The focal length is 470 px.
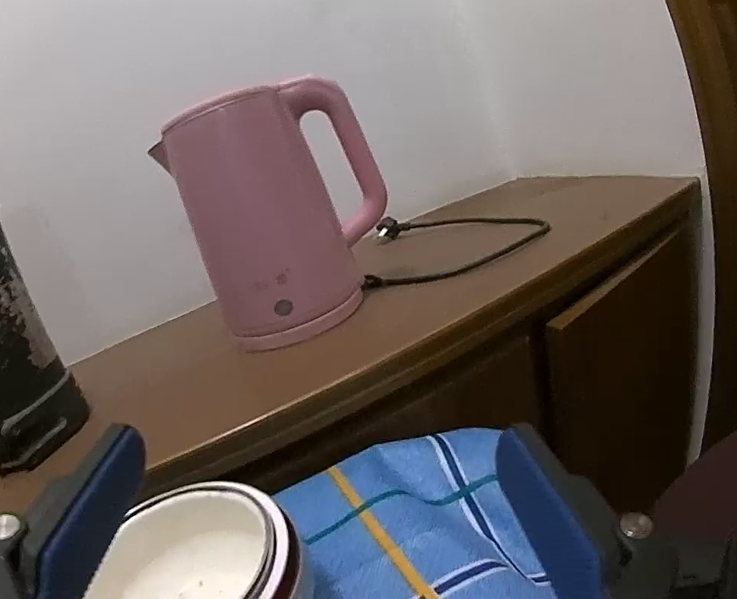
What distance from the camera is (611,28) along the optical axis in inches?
20.18

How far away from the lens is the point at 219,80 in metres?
0.606

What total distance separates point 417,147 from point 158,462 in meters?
0.638

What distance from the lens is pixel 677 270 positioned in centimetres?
49.6

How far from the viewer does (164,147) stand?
39.4cm

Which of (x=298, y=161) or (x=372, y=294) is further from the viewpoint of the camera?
(x=372, y=294)

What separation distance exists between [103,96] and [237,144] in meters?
0.344

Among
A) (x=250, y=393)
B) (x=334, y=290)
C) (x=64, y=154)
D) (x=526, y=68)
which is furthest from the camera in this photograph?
(x=526, y=68)

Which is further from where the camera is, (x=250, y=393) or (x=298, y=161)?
(x=298, y=161)

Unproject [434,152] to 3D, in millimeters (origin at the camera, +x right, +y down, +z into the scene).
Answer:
(117, -250, 768)

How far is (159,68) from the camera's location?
22.27 inches

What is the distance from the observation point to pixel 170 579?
0.199 metres

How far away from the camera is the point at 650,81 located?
1.647 feet

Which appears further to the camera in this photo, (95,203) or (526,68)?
(526,68)

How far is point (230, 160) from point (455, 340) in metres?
0.241

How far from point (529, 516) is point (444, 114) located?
0.772m

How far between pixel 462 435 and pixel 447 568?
0.129 m

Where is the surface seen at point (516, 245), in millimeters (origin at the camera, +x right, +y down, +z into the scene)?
(153, -55, 464)

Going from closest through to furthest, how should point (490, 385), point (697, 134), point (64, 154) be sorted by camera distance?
point (490, 385)
point (697, 134)
point (64, 154)

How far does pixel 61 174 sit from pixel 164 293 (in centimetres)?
23.7

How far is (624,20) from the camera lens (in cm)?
48.5

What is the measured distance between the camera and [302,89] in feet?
1.315

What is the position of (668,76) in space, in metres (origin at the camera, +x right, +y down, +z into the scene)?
(0.407, -0.291, 0.473)
